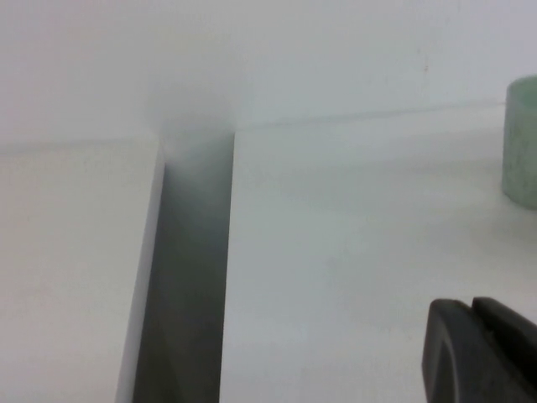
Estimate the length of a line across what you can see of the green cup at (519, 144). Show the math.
Physical span ≈ 10.5 cm
Edges: (519, 79), (519, 203)
Span in pixels = 203 - 79 = 124 px
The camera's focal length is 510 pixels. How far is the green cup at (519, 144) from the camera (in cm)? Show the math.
Distance from the camera = focal length · physical span / span in pixels = 510 · 10.5 / 124 = 43.2 cm
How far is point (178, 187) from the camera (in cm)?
66.9
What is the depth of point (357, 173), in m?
0.509
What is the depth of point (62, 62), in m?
0.571
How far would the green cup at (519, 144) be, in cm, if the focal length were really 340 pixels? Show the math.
Distance from the camera = focal length · physical span / span in pixels = 340 · 10.5 / 124 = 28.8 cm
